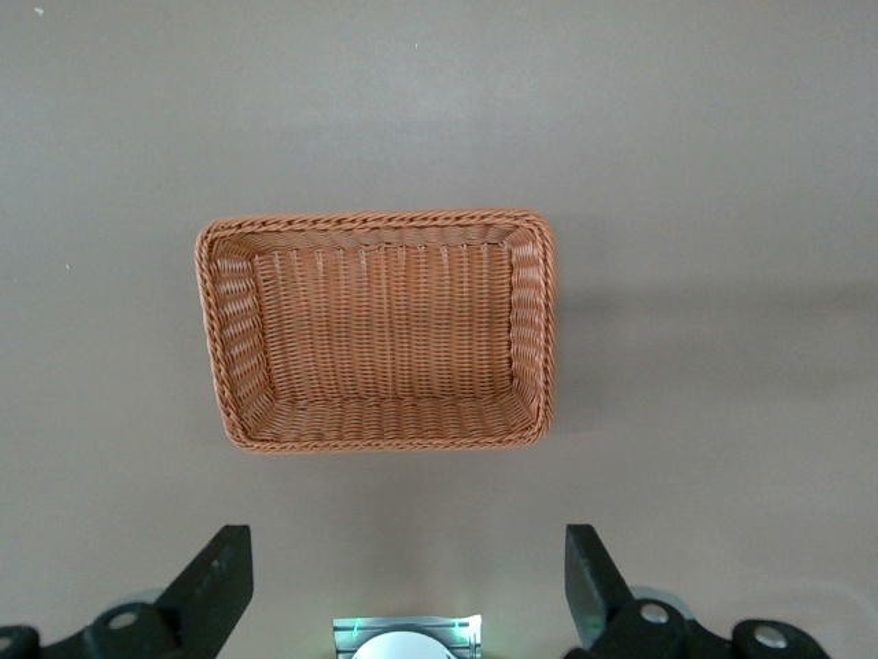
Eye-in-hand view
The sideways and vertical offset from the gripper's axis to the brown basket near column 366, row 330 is 7.4 cm to the left and 3.1 cm up.
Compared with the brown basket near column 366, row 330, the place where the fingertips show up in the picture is lower.
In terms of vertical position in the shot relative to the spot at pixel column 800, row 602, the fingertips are further up.
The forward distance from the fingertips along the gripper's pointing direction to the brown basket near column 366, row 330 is 42.4 cm.
